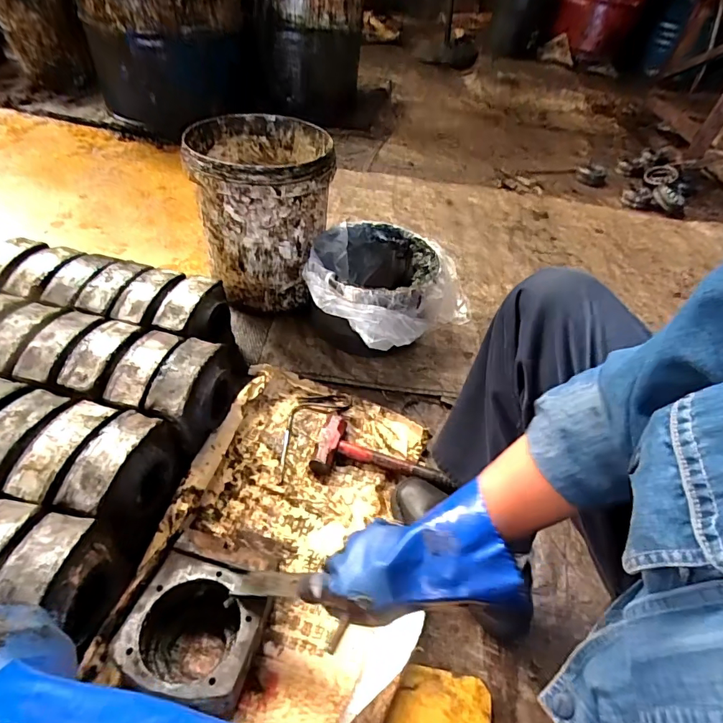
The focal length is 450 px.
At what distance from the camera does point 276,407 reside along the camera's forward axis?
87.7cm

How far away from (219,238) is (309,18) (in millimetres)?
1086

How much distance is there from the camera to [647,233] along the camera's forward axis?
133.9cm

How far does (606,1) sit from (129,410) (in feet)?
6.220

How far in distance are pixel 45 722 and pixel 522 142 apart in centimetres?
185.7

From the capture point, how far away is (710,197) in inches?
56.63

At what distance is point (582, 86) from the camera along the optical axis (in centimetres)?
174.2

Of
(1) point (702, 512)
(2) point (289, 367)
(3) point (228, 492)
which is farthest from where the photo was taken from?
(2) point (289, 367)

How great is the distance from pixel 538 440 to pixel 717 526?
0.180 metres

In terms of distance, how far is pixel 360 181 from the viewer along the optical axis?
1442 mm

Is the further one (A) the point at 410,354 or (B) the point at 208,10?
(B) the point at 208,10

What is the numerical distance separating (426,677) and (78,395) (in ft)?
2.094

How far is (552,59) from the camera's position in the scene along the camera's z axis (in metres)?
1.772

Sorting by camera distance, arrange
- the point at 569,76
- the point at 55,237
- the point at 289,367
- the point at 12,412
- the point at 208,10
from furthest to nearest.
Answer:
the point at 569,76 → the point at 208,10 → the point at 55,237 → the point at 289,367 → the point at 12,412

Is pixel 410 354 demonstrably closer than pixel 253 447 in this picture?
No

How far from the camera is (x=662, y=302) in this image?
115.2 centimetres

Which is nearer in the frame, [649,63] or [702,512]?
[702,512]

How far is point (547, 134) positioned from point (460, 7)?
2.244ft

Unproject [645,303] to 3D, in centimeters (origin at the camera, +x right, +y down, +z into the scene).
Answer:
(72.2, -14.6, 114.7)

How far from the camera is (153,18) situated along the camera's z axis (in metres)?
1.320

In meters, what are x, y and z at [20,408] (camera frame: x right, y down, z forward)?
(-0.473, 0.065, 0.627)

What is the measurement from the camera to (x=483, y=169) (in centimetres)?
152.3

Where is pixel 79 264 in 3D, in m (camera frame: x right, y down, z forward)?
(-0.528, -0.182, 0.844)
